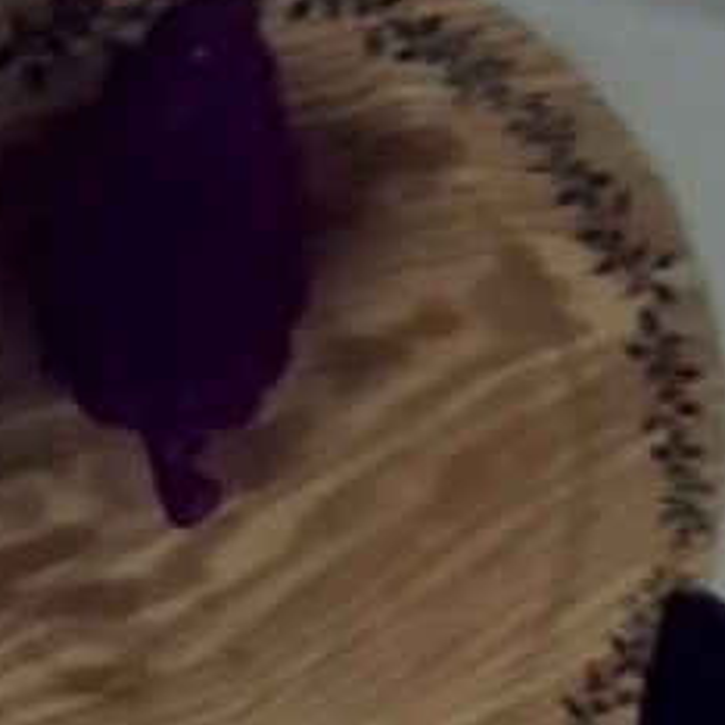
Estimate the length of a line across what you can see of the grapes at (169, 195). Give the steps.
Real size ≈ 13.2 cm
Edges: (169, 10), (169, 521)
Size in pixels = 521 - 10 = 511 px
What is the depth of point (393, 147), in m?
0.33
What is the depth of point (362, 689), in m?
0.34
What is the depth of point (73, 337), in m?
0.28
